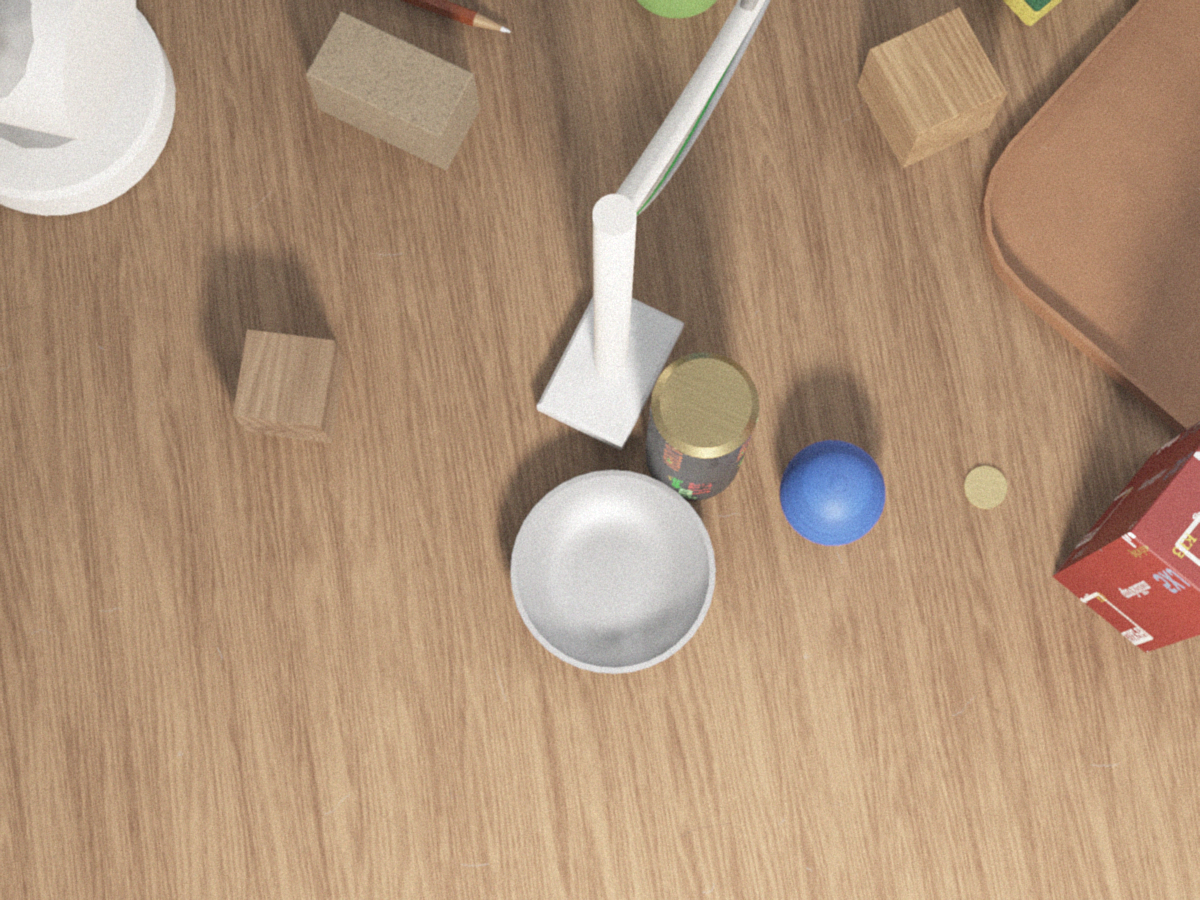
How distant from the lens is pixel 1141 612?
1009 millimetres

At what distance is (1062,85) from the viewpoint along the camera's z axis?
1.11 metres

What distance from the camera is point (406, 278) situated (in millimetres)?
1107

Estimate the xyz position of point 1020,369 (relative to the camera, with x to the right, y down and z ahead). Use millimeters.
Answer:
(235, -45, 1097)

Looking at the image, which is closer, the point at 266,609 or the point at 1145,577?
the point at 1145,577

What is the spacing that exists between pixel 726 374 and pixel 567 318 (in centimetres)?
16.9

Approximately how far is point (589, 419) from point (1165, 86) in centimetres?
38.5

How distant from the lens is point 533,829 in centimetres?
104.9

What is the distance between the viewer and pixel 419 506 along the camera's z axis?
1082 millimetres

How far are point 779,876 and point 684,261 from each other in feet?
1.13

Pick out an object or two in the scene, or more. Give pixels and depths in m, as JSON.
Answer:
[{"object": "can", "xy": [700, 424], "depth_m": 0.954}, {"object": "ball", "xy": [832, 492], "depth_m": 1.027}]

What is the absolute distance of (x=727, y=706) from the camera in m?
1.06

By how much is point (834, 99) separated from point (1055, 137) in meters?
0.13

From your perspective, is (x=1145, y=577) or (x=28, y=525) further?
(x=28, y=525)

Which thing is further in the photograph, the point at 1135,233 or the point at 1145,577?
the point at 1135,233

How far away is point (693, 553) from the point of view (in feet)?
3.48

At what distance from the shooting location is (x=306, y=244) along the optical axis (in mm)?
1111

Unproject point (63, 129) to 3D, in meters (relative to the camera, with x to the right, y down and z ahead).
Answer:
(-0.272, -0.162, 0.993)
